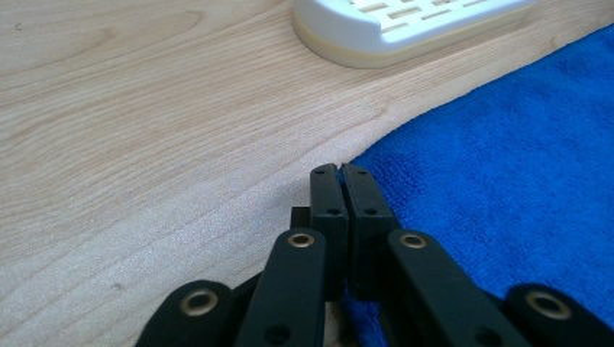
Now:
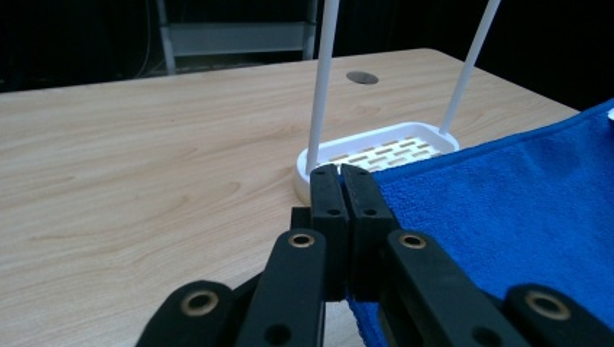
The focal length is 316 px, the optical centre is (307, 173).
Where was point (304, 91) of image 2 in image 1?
out of view
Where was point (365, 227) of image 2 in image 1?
on the gripper
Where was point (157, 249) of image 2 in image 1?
[57, 114]
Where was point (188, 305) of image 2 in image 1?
on the gripper
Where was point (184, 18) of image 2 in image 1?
out of view
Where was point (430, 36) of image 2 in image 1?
out of view
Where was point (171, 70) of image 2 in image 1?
out of view
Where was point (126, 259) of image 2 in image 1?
out of view
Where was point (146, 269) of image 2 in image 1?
[39, 148]
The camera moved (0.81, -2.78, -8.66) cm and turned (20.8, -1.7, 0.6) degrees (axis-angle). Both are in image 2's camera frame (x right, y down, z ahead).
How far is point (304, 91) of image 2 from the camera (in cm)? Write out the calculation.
Match in image 1: out of view, so can't triangulate
Depth ≈ 41.9 cm
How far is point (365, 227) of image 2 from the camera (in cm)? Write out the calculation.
Match in image 1: it moves with the camera, so can't triangulate
Depth ≈ 7.7 cm
